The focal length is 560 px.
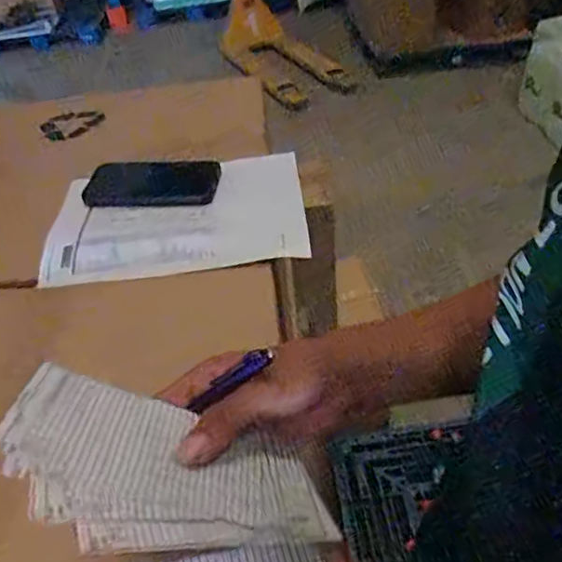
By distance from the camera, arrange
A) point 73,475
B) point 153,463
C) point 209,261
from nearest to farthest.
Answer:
point 73,475, point 153,463, point 209,261

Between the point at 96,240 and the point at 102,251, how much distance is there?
0.91 inches

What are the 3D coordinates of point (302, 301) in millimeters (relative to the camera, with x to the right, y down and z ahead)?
(24, 22, 618)

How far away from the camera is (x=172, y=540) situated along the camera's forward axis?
0.919ft

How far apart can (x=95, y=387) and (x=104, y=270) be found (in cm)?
27.1

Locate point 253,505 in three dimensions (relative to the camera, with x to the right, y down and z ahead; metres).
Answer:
(-0.015, 0.123, 0.317)

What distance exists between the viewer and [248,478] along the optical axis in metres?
0.33

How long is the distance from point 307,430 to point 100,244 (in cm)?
36.9

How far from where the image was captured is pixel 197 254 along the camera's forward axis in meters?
0.61

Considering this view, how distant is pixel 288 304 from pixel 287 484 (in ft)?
0.96

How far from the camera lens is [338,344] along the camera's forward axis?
0.39 metres

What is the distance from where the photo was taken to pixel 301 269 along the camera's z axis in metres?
0.60

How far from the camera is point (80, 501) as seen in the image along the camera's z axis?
0.28 meters

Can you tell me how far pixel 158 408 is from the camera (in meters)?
0.36

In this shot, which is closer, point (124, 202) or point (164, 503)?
point (164, 503)

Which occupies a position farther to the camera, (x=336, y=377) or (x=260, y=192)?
(x=260, y=192)

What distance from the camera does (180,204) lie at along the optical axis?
68.2cm

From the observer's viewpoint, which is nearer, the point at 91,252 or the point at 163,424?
the point at 163,424

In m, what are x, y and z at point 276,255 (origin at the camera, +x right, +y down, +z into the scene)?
(-0.004, -0.028, 0.595)

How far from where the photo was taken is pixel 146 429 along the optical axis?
33.8 centimetres

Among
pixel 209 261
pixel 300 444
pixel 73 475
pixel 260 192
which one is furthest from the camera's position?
pixel 260 192

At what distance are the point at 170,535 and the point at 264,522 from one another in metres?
0.05
